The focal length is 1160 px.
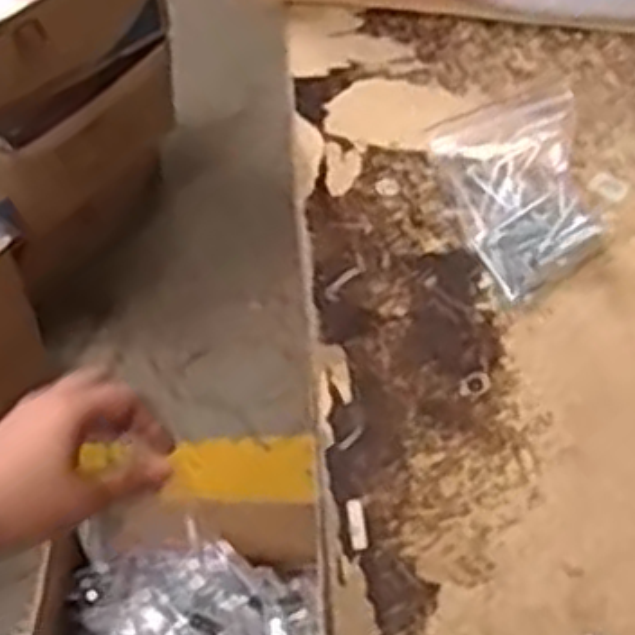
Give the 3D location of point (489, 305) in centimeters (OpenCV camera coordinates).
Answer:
(7.1, -0.5, 48.0)

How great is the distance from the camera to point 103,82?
1370mm

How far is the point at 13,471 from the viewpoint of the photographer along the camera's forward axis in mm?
555

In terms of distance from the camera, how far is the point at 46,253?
1.502 metres

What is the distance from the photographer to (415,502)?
16.69 inches

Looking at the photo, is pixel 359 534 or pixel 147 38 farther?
pixel 147 38

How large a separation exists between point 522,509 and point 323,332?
10.8 cm

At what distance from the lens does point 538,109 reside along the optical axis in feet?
1.673

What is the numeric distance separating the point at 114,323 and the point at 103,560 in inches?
18.50

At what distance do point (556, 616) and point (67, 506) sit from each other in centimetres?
26.9

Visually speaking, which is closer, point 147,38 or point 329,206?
point 329,206

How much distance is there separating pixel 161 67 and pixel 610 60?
0.905 meters

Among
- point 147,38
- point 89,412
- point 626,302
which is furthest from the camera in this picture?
point 147,38

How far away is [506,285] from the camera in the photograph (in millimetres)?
483

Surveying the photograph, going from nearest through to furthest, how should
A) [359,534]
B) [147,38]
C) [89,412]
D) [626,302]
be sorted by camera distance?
[359,534], [626,302], [89,412], [147,38]

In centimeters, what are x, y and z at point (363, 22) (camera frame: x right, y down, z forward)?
(2.3, -14.4, 58.5)

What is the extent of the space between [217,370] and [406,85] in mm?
911

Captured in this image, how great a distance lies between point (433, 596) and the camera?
1.315 ft

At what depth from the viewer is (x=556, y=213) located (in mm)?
491

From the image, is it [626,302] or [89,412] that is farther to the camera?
[89,412]

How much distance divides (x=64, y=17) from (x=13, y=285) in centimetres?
28.4

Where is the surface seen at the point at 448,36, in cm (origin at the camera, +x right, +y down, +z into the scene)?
(6.5, -13.7, 58.2)

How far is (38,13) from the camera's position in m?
1.233
